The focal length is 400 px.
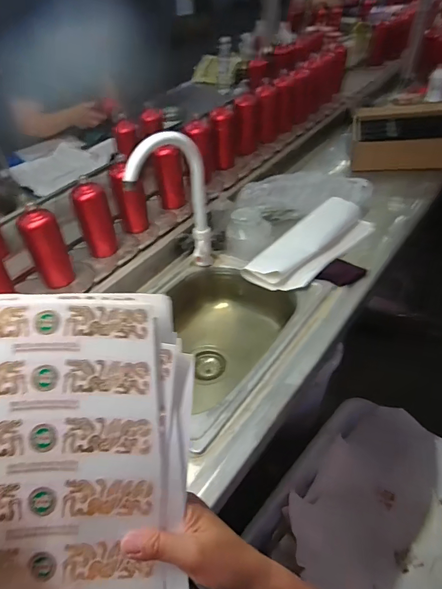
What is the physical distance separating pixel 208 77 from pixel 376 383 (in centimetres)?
187.8

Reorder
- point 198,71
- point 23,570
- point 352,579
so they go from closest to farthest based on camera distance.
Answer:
point 23,570 < point 352,579 < point 198,71

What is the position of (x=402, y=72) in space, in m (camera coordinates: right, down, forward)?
(0.778, -0.957, 1.961)

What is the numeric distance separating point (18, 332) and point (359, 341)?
1.534m

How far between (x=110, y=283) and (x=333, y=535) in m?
0.832

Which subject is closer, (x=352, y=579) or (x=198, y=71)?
(x=352, y=579)

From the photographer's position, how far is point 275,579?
0.302 meters

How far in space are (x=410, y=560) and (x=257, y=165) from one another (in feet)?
3.819

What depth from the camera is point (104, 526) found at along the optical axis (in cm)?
29.0

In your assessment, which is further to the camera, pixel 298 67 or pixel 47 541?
pixel 298 67

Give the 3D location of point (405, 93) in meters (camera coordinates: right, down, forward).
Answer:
(0.760, -0.830, 1.874)

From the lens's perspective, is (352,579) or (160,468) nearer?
(160,468)

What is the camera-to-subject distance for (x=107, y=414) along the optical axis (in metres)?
0.315

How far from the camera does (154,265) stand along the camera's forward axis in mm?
1000

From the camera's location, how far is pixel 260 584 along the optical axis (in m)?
0.298

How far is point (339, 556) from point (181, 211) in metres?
0.984

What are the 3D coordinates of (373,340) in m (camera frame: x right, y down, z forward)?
(0.602, 0.194, 1.648)

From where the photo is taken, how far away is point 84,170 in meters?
1.556

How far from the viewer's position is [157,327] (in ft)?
1.156

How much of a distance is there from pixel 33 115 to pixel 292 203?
52.62 inches

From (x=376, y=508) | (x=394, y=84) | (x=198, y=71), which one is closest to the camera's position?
(x=376, y=508)

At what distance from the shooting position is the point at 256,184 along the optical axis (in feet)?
3.798

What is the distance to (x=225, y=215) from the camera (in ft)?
3.450
